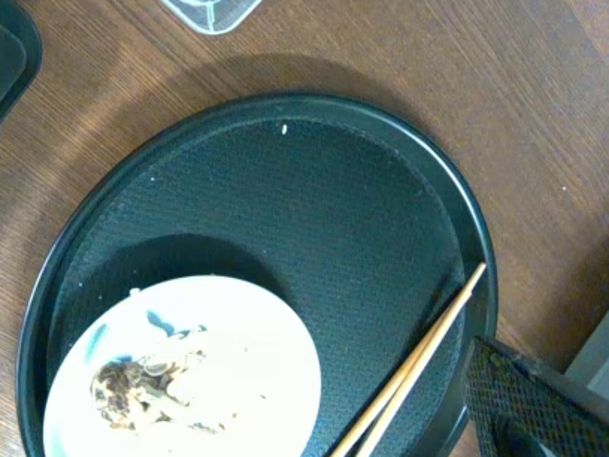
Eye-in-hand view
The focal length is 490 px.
Depth of the plate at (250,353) from the viewer? Reply in plain English.
Approximately 34.4 cm.
Sideways move to line up with the plate, please. Reply in plain English.
Estimate: 1.1 cm right.
